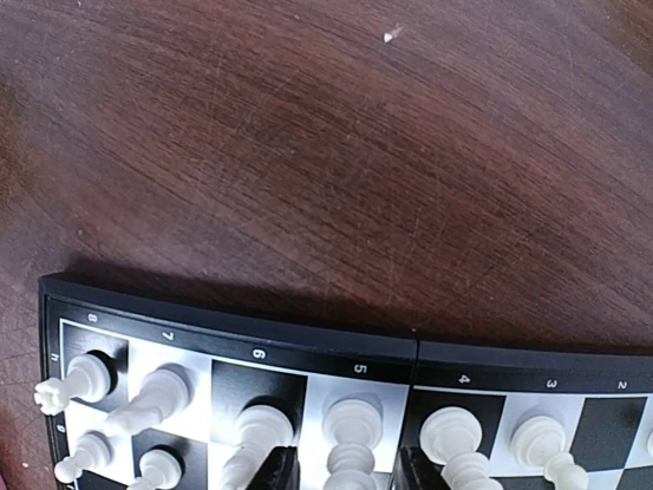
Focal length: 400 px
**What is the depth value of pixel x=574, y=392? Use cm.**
11.2 cm.

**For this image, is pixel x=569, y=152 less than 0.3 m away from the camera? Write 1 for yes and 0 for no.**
1

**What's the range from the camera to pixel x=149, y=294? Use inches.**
5.5 in.

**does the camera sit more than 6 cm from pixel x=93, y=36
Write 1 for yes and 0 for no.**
1

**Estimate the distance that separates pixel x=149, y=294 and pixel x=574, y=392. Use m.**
0.156 m.

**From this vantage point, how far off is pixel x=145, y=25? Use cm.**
13.8 cm.

